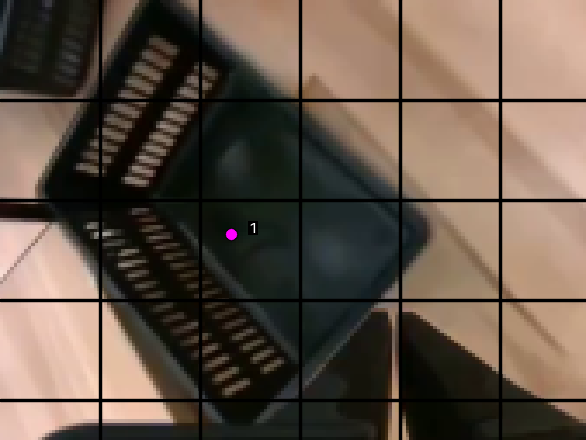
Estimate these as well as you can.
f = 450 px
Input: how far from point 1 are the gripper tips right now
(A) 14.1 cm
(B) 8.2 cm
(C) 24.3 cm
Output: A
